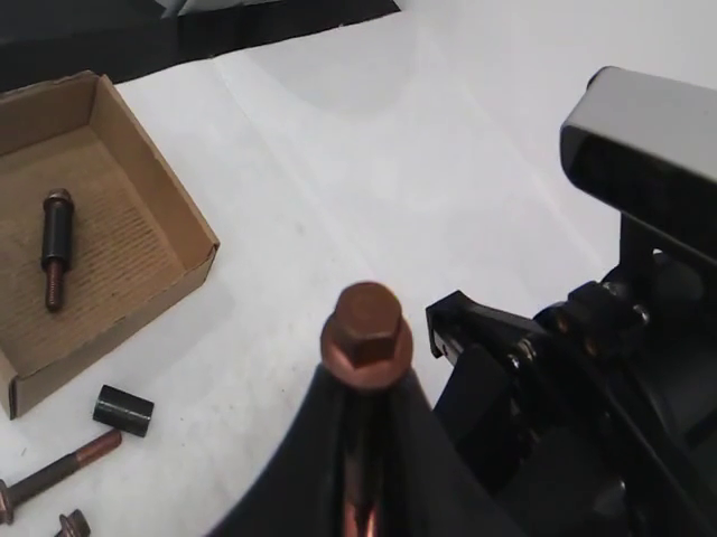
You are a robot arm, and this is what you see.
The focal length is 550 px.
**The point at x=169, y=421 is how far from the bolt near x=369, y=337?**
Approx. 27.2 cm

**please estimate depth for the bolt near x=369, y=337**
Approx. 9.7 cm

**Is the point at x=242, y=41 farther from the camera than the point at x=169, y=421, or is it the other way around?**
The point at x=242, y=41

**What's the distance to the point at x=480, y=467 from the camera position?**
Approx. 17.1 cm

